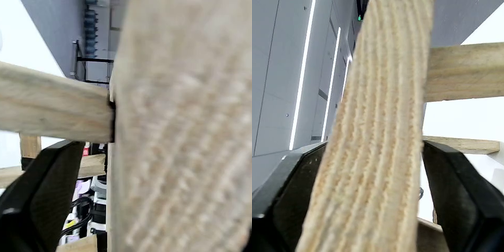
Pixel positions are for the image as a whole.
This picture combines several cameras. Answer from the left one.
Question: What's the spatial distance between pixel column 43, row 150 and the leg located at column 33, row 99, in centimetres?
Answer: I get 3.0 cm.

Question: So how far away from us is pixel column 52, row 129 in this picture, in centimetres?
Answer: The depth is 5.2 cm.

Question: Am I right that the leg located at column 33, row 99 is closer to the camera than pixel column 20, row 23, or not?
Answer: yes

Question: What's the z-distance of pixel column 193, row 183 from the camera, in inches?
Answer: Maybe 1.8 in.

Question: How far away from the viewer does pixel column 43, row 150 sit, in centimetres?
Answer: It's about 7.1 cm away.

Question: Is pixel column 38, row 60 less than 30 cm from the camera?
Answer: no

